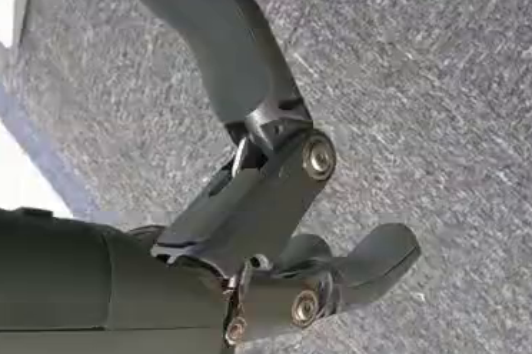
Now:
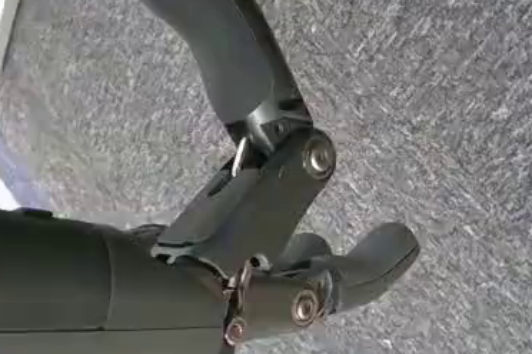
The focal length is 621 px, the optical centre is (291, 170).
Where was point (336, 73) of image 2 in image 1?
[358, 21]
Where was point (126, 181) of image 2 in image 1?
[149, 148]
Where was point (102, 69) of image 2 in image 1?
[119, 34]
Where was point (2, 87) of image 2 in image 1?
[21, 60]
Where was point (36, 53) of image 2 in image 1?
[53, 23]
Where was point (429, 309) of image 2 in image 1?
[462, 259]
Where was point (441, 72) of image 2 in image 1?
[468, 12]
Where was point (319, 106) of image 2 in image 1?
[341, 56]
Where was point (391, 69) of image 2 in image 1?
[414, 13]
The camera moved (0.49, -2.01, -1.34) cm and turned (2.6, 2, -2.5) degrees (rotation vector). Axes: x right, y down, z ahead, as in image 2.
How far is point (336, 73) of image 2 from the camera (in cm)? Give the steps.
Match in image 1: (358, 21)
Lens distortion: small
With the camera's turn undone = (358, 21) rotated by (-2.6, -2, 2.5) degrees = (341, 53)
Shift in y = 53 - 73 = -20 px
Pixels from centre = 53 - 170 = -117 px
Depth = (focal length * move down - pixels from centre * move ahead) / shift = (621 * (-2.01) - (-117) * (-1.34)) / (-20) = (-1248.21 - 156.78) / (-20) = -1404.99 / (-20) = 70.2 cm
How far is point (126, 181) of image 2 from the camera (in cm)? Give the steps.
Match in image 1: (149, 148)
Lens distortion: small
With the camera's turn undone = (149, 148) rotated by (-2.6, -2, 2.5) degrees = (127, 169)
Shift in y = 169 - 181 = -12 px
Pixels from centre = 169 - 170 = -1 px
Depth = (focal length * move down - pixels from centre * move ahead) / shift = (621 * (-2.01) - (-1) * (-1.34)) / (-12) = (-1248.21 - 1.34) / (-12) = -1249.55 / (-12) = 104.1 cm
